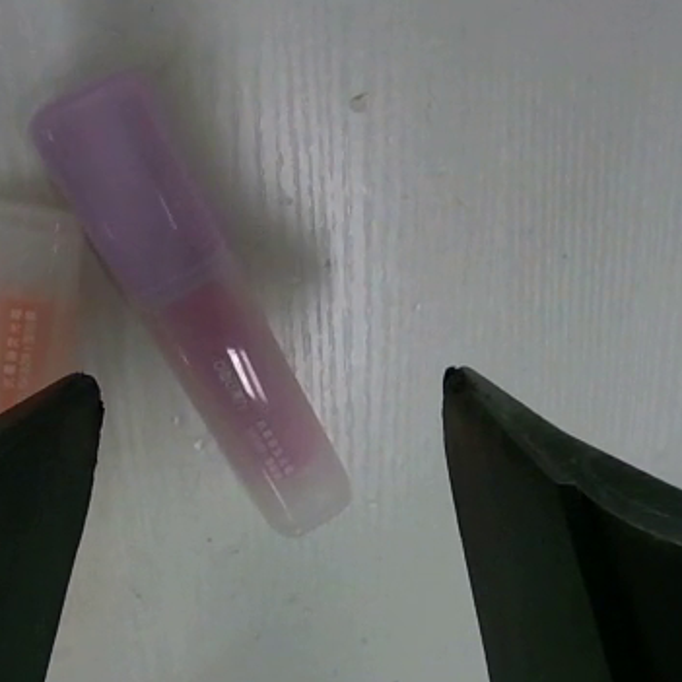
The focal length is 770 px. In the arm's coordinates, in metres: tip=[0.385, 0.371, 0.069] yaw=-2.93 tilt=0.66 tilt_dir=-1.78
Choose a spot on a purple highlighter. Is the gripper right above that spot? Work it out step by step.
Purple highlighter: at (185, 294)
Where the gripper would land: (240, 345)
Gap right in the image ≈ -0.011 m
Gap up in the image ≈ 0.014 m
Image right, in the arm's axes = (cos(yaw), sin(yaw)) = (cos(-2.93), sin(-2.93)) = (-0.978, -0.210)
Image up, in the arm's axes = (-sin(yaw), cos(yaw)) = (0.210, -0.978)
Move = gap right × image right + gap up × image up = -0.011 × (-0.978, -0.210) + 0.014 × (0.210, -0.978) = (0.014, -0.011) m
New position = tip + move = (0.385, 0.371) + (0.014, -0.011) = (0.399, 0.360) m
Length of the move = √(0.014² + (-0.011)²) = 0.018 m
Lined up (within 0.02 m)? 0.018 < 0.02, so yes
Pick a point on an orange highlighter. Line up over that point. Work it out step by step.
Orange highlighter: at (12, 333)
Where the gripper would land: (240, 345)
Gap right in the image ≈ -0.048 m
Gap up in the image ≈ 0.006 m
Image right, in the arm's axes = (cos(yaw), sin(yaw)) = (cos(-2.93), sin(-2.93)) = (-0.978, -0.210)
Image up, in the arm's axes = (-sin(yaw), cos(yaw)) = (0.210, -0.978)
Move = gap right × image right + gap up × image up = -0.048 × (-0.978, -0.210) + 0.006 × (0.210, -0.978) = (0.048, 0.004) m
New position = tip + move = (0.385, 0.371) + (0.048, 0.004) = (0.433, 0.375) m
Length of the move = √(0.048² + 0.004²) = 0.048 m
Lined up already (within 0.02 m)? 0.048 ≥ 0.02, so no
